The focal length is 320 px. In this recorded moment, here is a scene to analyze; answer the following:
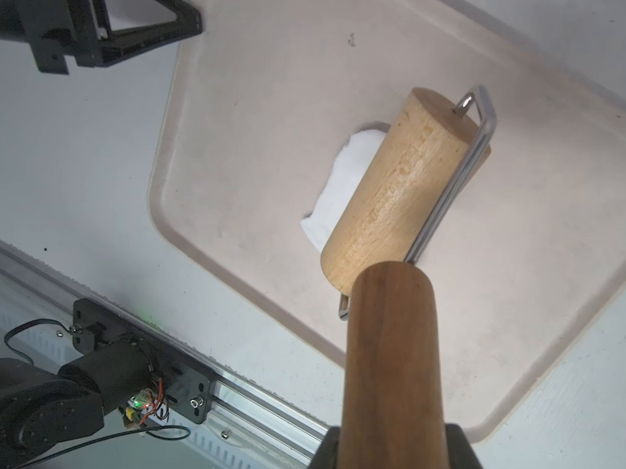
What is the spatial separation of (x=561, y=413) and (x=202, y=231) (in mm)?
359

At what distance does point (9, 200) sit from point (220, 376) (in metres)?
0.341

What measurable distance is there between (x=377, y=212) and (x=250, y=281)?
0.693 feet

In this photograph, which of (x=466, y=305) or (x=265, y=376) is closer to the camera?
(x=466, y=305)

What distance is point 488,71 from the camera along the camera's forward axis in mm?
204

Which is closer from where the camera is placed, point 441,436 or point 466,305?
point 441,436

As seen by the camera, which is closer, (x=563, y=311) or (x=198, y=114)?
(x=563, y=311)

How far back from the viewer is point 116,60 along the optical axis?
0.883ft

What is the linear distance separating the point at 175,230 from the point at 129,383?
0.174 meters

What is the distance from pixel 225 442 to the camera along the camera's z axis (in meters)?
0.396

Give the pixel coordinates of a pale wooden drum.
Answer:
(399, 186)

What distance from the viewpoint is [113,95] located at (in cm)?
35.5

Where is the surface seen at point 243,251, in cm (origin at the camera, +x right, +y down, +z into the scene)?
(-6.4, 1.7, 32.3)

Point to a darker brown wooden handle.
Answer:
[392,376]

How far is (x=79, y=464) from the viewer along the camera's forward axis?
0.538m

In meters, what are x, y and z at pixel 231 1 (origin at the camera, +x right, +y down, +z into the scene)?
(-0.061, -0.171, 0.274)

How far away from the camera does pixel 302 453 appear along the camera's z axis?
0.349m

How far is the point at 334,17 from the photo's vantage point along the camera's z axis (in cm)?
24.1

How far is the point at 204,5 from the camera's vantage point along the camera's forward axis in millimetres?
285
